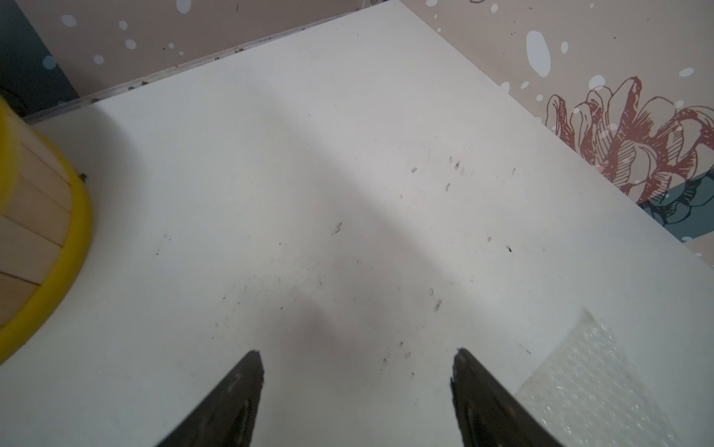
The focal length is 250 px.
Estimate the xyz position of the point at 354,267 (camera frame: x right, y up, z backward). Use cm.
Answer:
(0.0, -3.5, -19.2)

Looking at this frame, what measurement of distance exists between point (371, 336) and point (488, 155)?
0.254m

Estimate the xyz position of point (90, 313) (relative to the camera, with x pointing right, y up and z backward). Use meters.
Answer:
(-0.142, -0.047, -0.133)

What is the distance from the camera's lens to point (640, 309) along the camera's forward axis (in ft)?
0.907

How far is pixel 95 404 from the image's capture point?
0.394 ft

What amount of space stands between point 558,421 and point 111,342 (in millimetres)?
302

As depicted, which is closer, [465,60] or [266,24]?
[266,24]

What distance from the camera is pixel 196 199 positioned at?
0.176 meters

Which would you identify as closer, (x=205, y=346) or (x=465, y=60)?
(x=205, y=346)

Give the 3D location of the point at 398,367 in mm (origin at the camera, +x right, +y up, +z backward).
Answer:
(29, -95, -171)

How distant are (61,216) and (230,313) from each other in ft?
0.315

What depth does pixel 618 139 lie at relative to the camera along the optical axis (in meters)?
0.385

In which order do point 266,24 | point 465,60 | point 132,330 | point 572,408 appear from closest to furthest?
point 132,330
point 572,408
point 266,24
point 465,60

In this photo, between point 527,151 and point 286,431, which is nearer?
point 286,431

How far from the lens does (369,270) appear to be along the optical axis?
0.195 metres

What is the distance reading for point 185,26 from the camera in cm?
25.4

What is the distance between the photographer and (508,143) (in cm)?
33.6

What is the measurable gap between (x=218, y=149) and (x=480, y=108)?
336mm

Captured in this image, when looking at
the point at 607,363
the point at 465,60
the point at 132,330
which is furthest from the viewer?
the point at 465,60

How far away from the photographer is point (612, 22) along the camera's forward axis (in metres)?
0.326

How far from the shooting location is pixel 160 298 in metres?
0.145

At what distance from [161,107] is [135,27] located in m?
0.094
